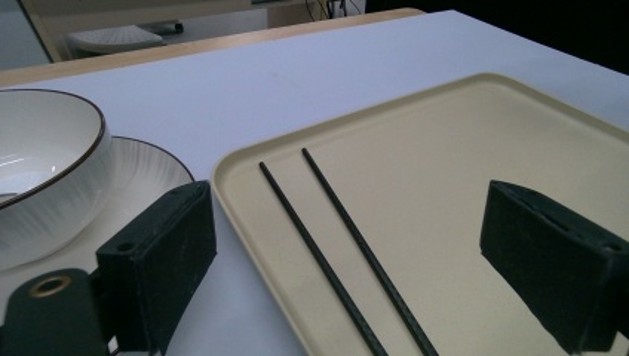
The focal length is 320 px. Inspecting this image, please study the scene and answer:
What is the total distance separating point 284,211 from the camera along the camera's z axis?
22.8 centimetres

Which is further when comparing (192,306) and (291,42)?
(291,42)

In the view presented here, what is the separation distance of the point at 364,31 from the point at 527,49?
0.850 feet

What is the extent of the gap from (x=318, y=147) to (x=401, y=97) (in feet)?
0.387

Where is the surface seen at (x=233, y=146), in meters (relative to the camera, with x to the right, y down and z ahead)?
(-0.069, -0.027, 0.278)

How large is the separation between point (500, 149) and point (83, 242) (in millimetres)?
340

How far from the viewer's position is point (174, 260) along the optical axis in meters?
0.073

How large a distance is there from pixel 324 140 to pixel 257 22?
197.1 cm

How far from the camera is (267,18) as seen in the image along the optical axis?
194.3 cm

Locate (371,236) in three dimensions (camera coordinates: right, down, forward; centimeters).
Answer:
(3.9, 4.0, 21.6)

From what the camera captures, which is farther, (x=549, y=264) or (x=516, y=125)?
(x=516, y=125)

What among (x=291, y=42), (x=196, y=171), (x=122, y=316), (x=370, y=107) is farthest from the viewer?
(x=291, y=42)

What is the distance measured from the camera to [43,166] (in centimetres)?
20.2

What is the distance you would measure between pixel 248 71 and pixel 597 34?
2.462 ft

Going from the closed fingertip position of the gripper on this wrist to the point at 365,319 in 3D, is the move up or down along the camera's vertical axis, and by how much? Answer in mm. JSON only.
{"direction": "down", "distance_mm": 71}

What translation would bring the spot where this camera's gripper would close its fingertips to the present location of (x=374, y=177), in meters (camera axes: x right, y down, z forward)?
(0.039, -0.007, 0.148)

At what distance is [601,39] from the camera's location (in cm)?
66.4

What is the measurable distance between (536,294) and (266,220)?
0.168 metres

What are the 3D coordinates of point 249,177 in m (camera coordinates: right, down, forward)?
(-0.049, 0.000, 0.250)

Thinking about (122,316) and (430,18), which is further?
(430,18)

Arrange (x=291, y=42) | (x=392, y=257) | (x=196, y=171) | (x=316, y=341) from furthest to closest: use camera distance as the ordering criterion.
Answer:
(x=291, y=42)
(x=196, y=171)
(x=392, y=257)
(x=316, y=341)

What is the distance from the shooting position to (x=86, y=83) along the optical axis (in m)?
0.338

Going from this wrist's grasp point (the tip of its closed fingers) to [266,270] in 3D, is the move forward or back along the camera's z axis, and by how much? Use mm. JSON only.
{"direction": "forward", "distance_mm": 77}

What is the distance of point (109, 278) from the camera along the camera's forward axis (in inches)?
2.42

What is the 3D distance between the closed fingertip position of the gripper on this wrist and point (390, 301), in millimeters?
102

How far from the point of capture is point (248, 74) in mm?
377

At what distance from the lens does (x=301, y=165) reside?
26.4 cm
